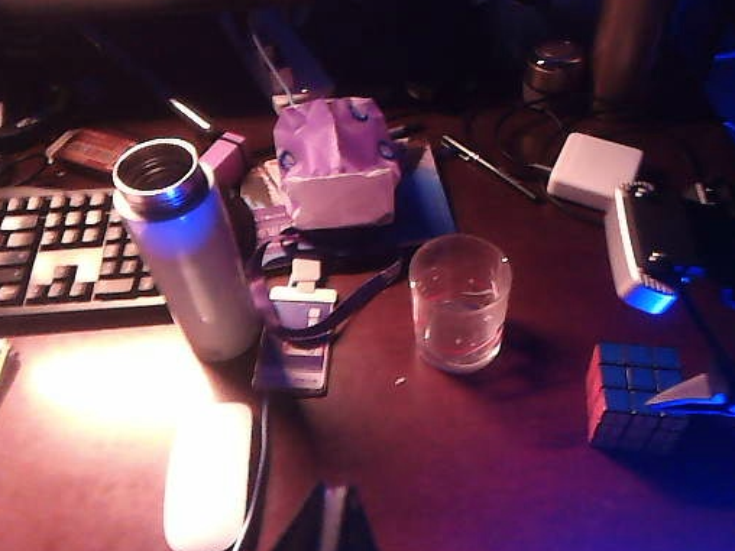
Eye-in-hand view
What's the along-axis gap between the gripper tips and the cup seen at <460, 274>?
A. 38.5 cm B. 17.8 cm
A
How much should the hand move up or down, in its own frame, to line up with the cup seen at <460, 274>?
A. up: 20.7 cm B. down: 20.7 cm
B
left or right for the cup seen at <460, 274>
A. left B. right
B
